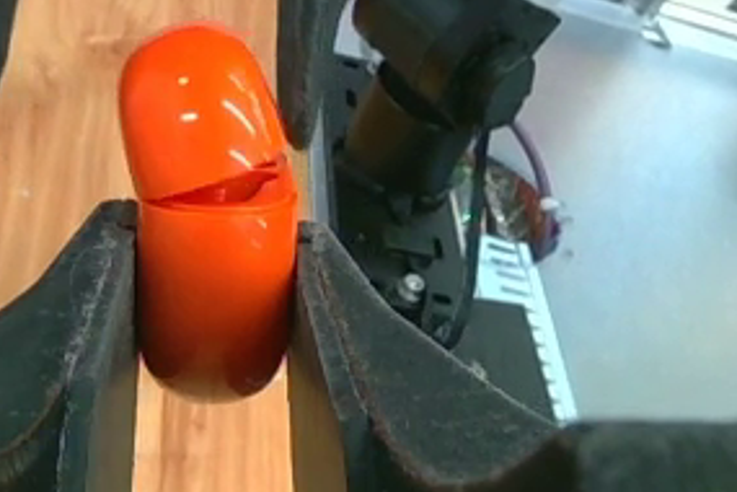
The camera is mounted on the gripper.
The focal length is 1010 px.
the round orange charging case breadth	0.8 inches
the round orange charging case len	1.9 inches
the round orange charging case z distance from camera	4.7 inches
